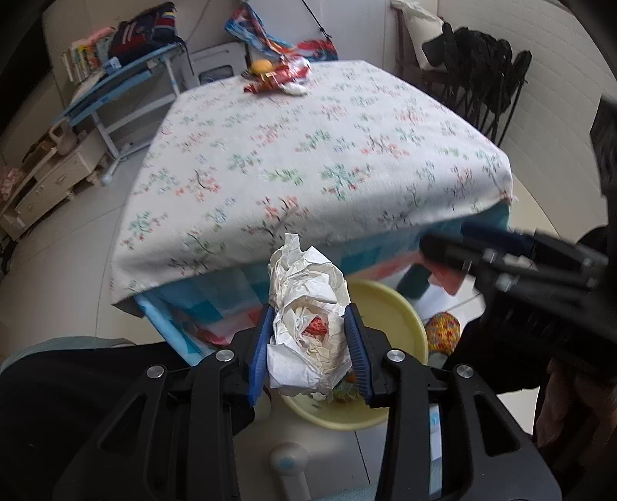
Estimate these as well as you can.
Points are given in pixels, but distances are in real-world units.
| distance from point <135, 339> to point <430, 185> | 82 cm |
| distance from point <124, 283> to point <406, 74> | 165 cm |
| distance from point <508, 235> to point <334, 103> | 31 cm |
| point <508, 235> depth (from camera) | 12 cm |
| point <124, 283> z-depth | 18 cm |
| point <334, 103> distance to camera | 32 cm |
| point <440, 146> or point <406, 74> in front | Point <440, 146> |
